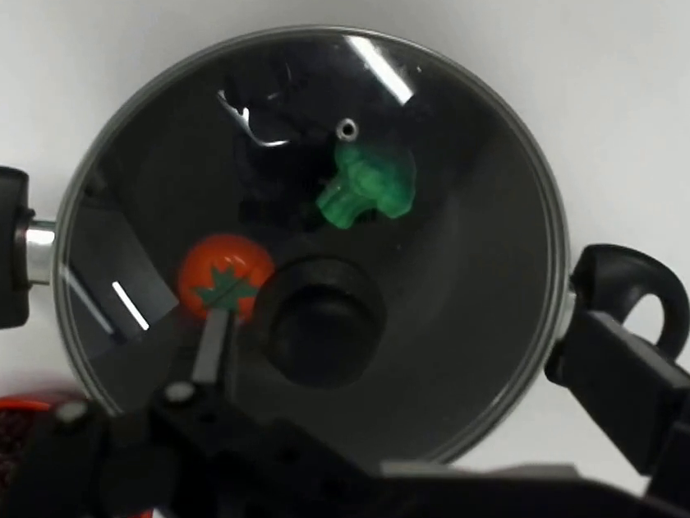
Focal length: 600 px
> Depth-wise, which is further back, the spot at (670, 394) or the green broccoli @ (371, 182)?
the green broccoli @ (371, 182)
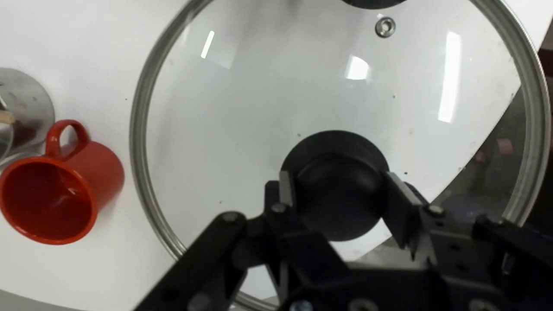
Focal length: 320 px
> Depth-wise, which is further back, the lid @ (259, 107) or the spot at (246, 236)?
the lid @ (259, 107)
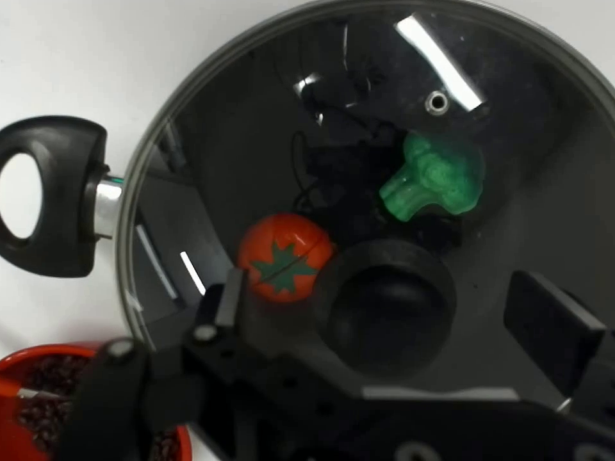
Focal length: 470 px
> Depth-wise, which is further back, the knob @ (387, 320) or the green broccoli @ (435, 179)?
the green broccoli
